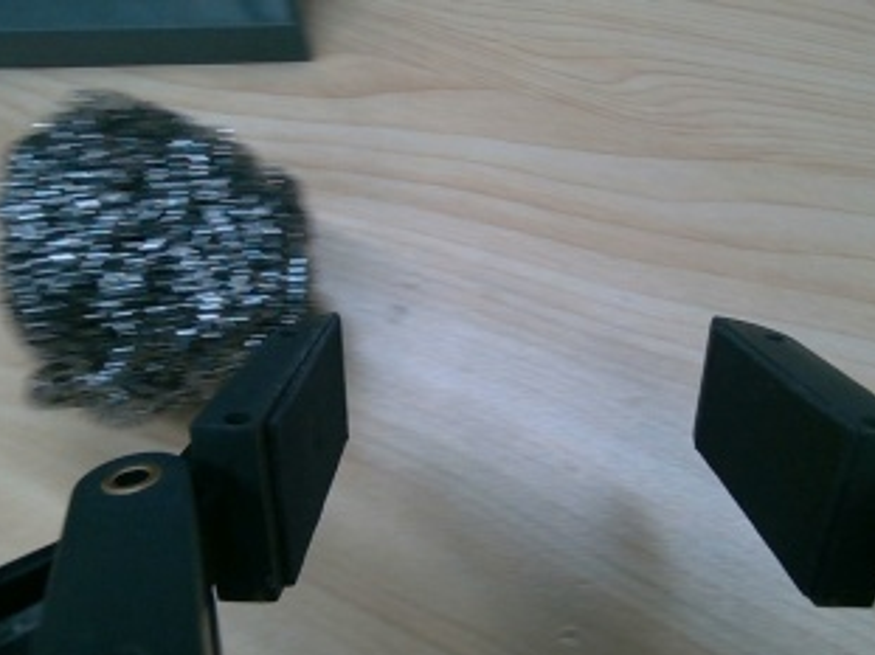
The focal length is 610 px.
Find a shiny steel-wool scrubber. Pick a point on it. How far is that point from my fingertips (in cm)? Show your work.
Where the fingertips would meet: pixel (520, 372), depth ≈ 11.2 cm
Shiny steel-wool scrubber: pixel (156, 234), depth ≈ 11.2 cm
Forward = object depth − fingertip depth = 11.2 − 11.2 = 0.0 cm
Right of the fingertips ≈ -6.7 cm
Down from the fingertips ≈ -2.5 cm
Total distance = √(forward² + right² + down²) = √(0.0² + (-6.7)² + (-2.5)²) = 7.2 cm
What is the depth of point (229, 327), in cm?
11.6
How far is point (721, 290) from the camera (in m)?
0.150
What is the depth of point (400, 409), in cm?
13.6
